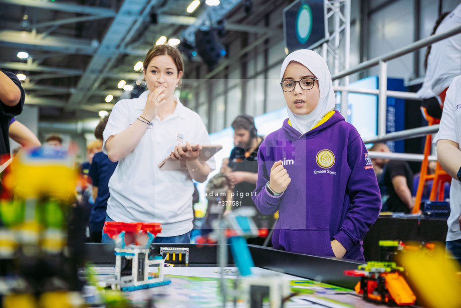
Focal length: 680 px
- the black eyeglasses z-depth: 8.0 ft.
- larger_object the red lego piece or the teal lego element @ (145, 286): The red lego piece.
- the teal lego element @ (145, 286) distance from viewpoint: 5.8 ft.
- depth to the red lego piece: 6.0 ft.
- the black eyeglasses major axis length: 0.4 ft.
